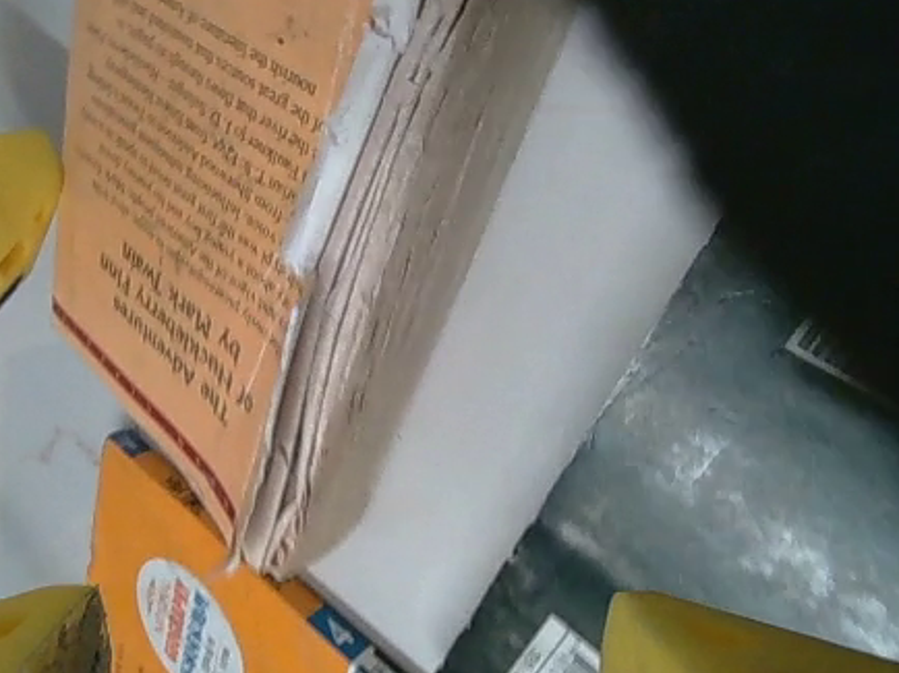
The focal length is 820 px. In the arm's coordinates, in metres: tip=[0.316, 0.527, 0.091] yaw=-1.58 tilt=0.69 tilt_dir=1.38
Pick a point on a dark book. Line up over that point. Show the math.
Dark book: pixel (742, 479)
Going straight down, the gripper lands at: (575, 441)
Offset right in the image ≈ 0.027 m
Offset up in the image ≈ 0.003 m
Image right, in the arm's axes = (cos(yaw), sin(yaw)) = (cos(-1.58), sin(-1.58)) = (-0.009, -1.000)
Image up, in the arm's axes = (-sin(yaw), cos(yaw)) = (1.000, -0.009)
Move = offset right · image right + offset up · image up = 0.027 · (-0.009, -1.000) + 0.003 · (1.000, -0.009) = (0.003, -0.027) m
Goal = tip + move = (0.316, 0.527) + (0.003, -0.027) = (0.319, 0.500) m
Length of the move = √(0.003² + (-0.027)²) = 0.027 m
Already lined up (within 0.02 m)? 0.027 ≥ 0.02, so no
